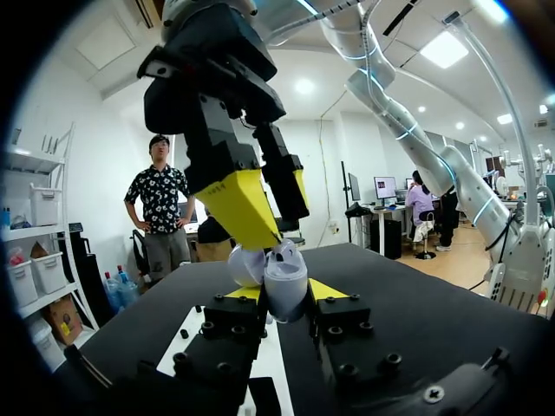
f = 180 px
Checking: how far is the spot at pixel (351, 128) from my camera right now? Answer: Approx. 2.77 m
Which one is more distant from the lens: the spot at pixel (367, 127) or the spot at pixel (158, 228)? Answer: The spot at pixel (367, 127)
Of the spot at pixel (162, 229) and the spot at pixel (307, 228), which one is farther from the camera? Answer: The spot at pixel (307, 228)
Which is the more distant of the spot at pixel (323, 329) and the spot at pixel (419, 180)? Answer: The spot at pixel (419, 180)
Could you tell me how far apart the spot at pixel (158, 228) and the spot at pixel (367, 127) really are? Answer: Approx. 3.35 m
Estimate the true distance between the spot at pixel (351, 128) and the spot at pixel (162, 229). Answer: Approx. 3.04 m
